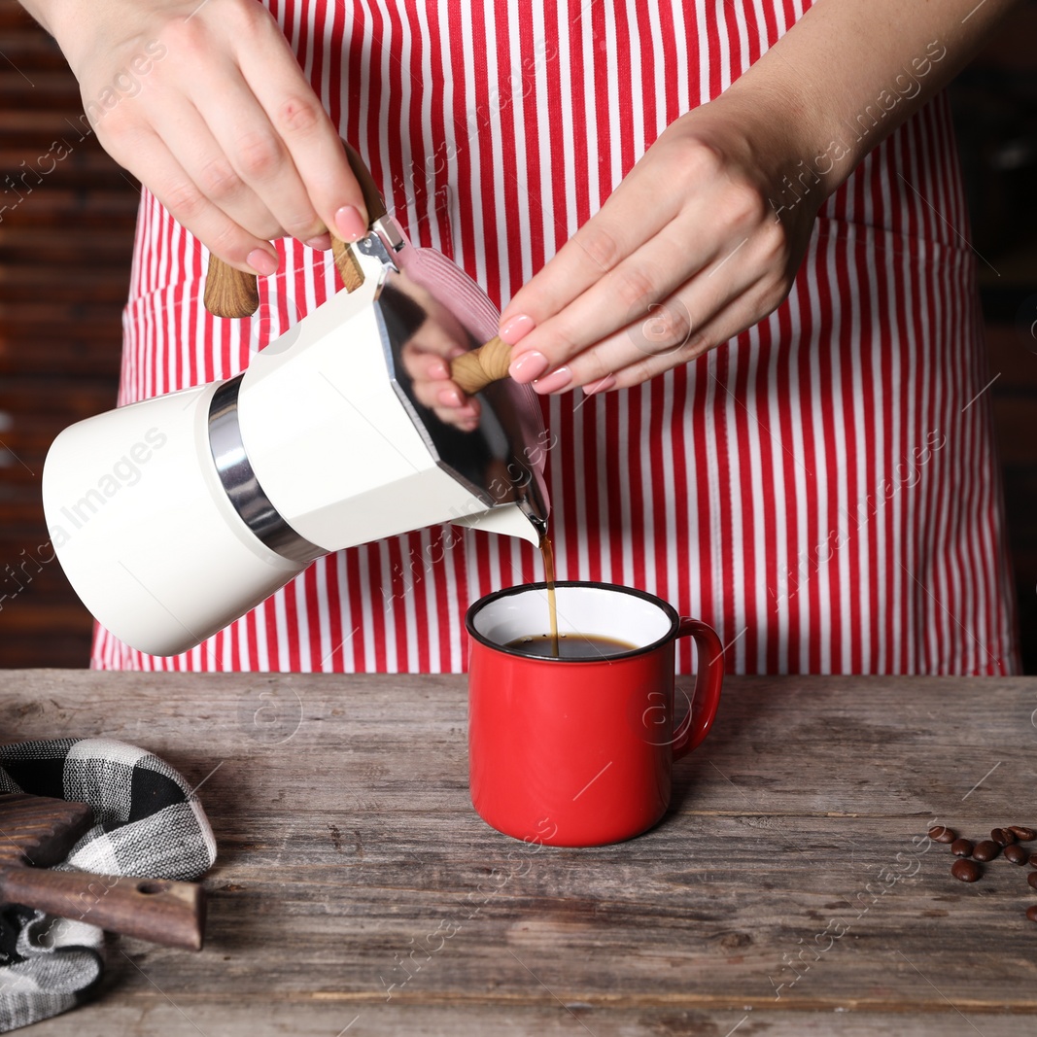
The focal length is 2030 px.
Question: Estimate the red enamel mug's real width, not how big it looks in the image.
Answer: 83 mm

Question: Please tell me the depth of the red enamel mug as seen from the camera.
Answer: 715 mm

